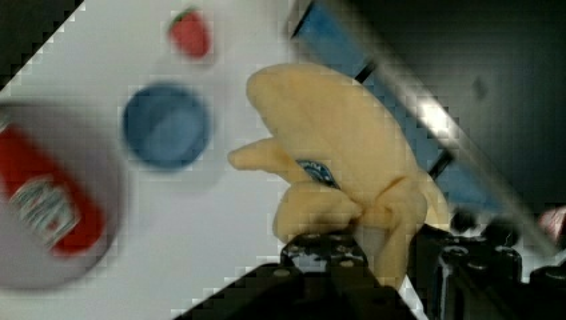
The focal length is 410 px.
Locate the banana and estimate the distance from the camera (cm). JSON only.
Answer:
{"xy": [346, 160], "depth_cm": 15.5}

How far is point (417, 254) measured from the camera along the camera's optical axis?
153 millimetres

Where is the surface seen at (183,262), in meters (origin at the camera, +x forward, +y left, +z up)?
(0.528, 0.136, -0.137)

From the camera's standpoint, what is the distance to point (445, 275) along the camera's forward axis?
0.128 meters

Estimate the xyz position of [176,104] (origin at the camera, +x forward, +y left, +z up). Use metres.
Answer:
(0.524, 0.144, 0.065)

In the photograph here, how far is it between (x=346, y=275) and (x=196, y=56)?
46.4 cm

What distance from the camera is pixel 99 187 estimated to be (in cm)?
51.9

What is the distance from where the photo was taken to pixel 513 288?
9.8 centimetres

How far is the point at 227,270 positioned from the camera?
0.527 m

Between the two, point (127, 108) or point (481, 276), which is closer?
point (481, 276)

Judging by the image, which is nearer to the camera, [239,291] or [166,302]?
[239,291]

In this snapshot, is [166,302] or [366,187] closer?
[366,187]

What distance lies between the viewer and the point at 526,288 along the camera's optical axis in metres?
0.099

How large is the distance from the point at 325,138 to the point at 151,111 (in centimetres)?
41.3

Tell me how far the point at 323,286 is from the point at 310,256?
0.052 ft

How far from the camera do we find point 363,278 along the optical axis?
0.105 metres

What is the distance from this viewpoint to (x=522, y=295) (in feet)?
0.302

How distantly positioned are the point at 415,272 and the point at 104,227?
0.462m
